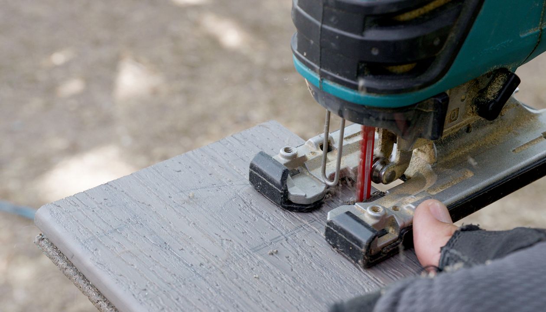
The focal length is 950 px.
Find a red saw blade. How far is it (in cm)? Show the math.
Position in the image: (365, 164)
Edges: (362, 200), (368, 127)
Size in the image = √((368 − 362)² + (200 − 127)²) = 73 px
True size ≈ 3.7 cm
Distance = focal length × true size / size in the image = 950 × 3.7 / 73 = 48.2 cm
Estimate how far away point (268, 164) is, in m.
0.491
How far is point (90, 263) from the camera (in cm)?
45.8
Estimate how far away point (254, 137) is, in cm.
54.9
